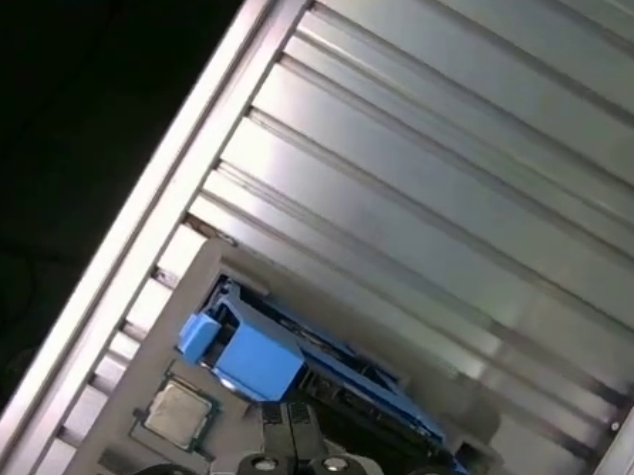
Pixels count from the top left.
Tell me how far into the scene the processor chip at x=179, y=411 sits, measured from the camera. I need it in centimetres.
The camera is 33.8 cm from the processor chip at x=179, y=411.
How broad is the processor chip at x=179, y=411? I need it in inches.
Best guess: 1.4 in.
